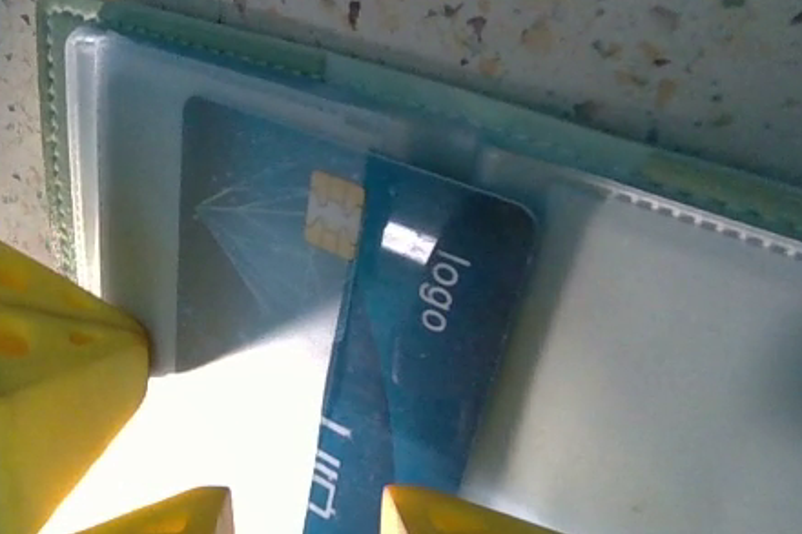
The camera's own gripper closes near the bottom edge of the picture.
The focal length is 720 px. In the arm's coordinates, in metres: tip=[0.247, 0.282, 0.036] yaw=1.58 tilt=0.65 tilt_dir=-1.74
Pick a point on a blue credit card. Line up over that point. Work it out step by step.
Blue credit card: pixel (445, 248)
Where the gripper would land: (382, 450)
Error right in the picture ≈ 0.008 m
Error up in the picture ≈ 0.034 m
Picture right, in the arm's axes = (cos(yaw), sin(yaw)) = (cos(1.58), sin(1.58)) = (-0.009, 1.000)
Picture up, in the arm's axes = (-sin(yaw), cos(yaw)) = (-1.000, -0.009)
Move = error right × picture right + error up × picture up = 0.008 × (-0.009, 1.000) + 0.034 × (-1.000, -0.009) = (-0.034, 0.008) m
Goal = tip + move = (0.247, 0.282) + (-0.034, 0.008) = (0.213, 0.290) m
Length of the move = √((-0.034)² + 0.008²) = 0.035 m
Already lined up (within 0.02 m)? 0.035 ≥ 0.02, so no
